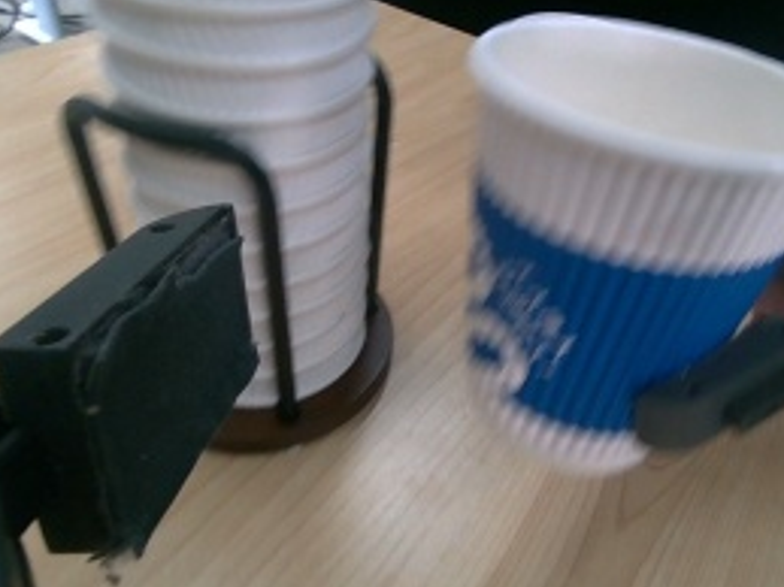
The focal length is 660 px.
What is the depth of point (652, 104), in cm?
15.5
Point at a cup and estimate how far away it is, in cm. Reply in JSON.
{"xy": [631, 249], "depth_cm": 11.7}
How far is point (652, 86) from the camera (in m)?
0.155
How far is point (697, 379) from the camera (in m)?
0.137
